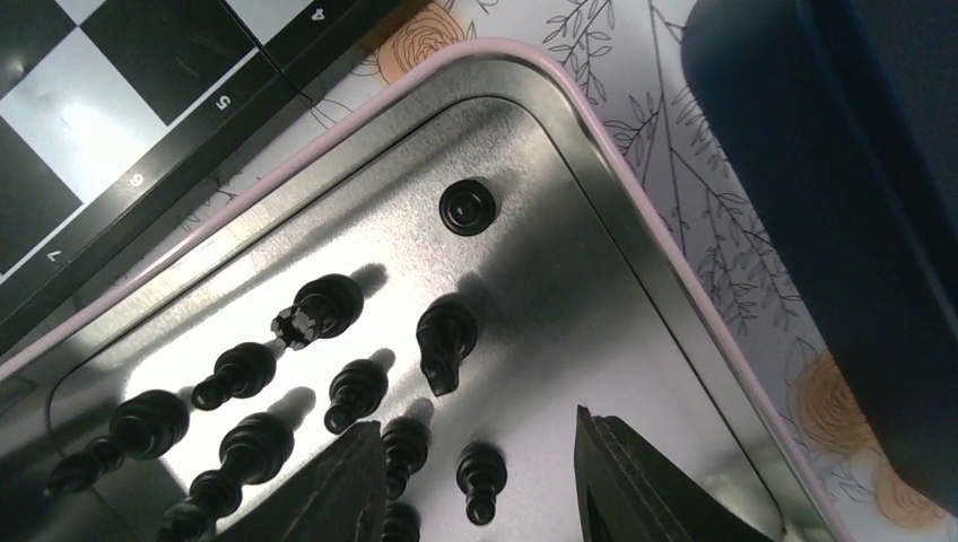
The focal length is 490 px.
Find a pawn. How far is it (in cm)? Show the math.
Pixel: (357, 388)
Opposite edges: (333, 379), (371, 413)
Apparent size = √((371 - 333)² + (413 - 379)²) = 51 px
Physical size ≈ 1.5 cm
Distance = focal length × physical size / apparent size = 490 × 1.5 / 51 = 14.4 cm
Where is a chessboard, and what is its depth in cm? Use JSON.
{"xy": [145, 81], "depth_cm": 12.4}
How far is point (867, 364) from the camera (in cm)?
13.5
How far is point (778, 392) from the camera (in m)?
0.155
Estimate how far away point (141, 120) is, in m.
0.125
